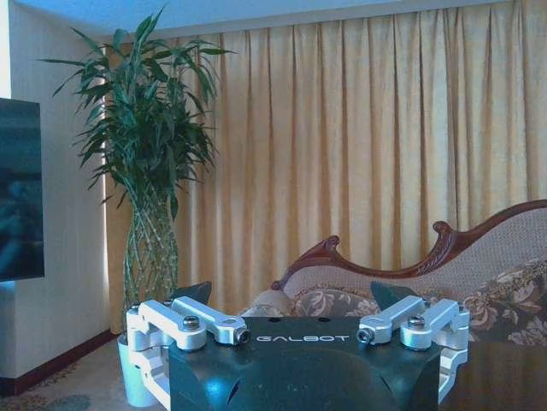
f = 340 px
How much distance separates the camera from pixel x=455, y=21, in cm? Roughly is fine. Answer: Approx. 222cm
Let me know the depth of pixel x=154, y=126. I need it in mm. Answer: Approx. 1801mm
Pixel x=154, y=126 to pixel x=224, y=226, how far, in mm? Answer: Approx. 948mm
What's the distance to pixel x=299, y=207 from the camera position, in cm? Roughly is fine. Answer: Approx. 242cm
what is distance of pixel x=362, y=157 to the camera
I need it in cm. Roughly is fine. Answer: Approx. 232cm
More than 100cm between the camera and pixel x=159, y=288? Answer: Yes
